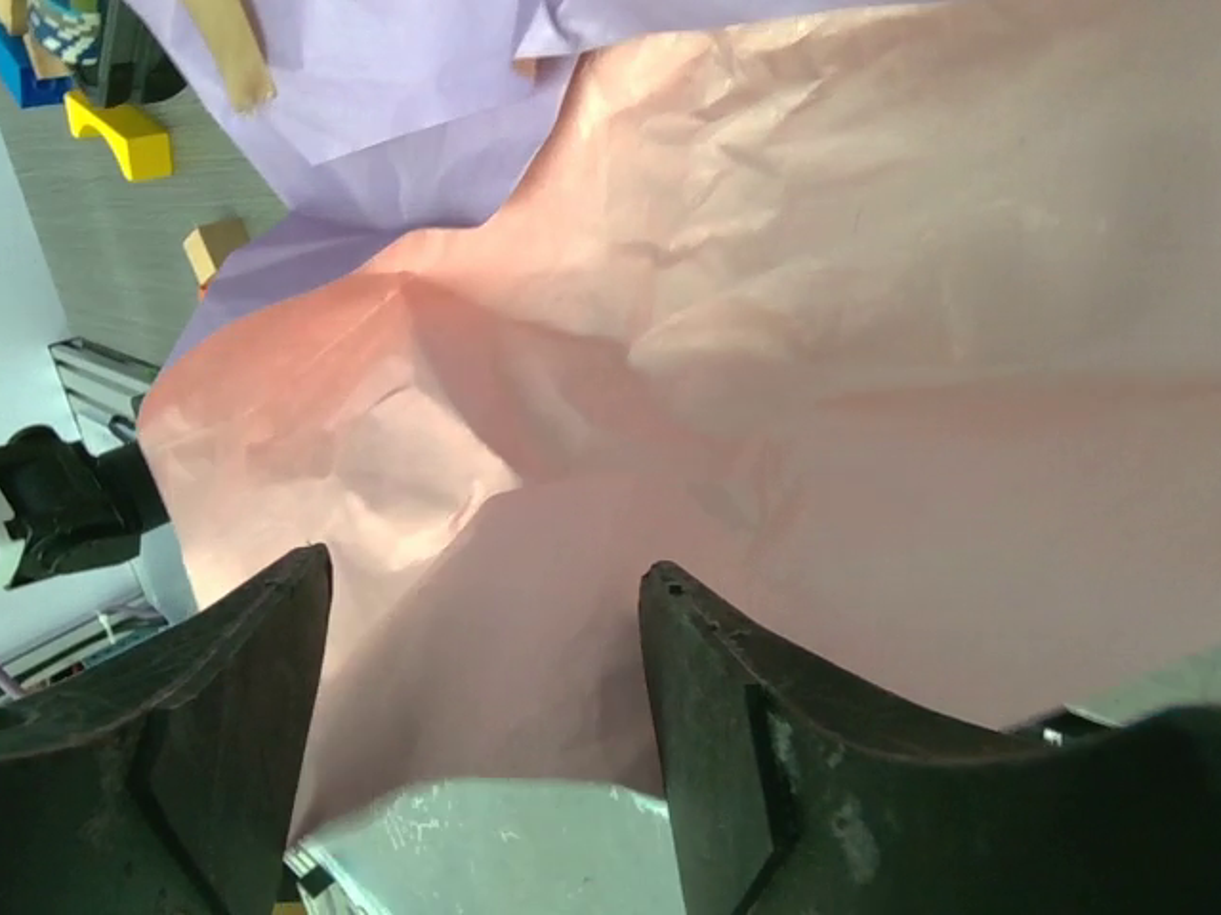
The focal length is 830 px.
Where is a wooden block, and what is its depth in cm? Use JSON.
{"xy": [210, 233], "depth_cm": 42.8}
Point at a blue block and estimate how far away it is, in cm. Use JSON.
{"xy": [37, 90], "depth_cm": 51.1}
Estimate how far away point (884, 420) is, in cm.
20.4
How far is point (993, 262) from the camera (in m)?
0.185
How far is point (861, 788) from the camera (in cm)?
5.8
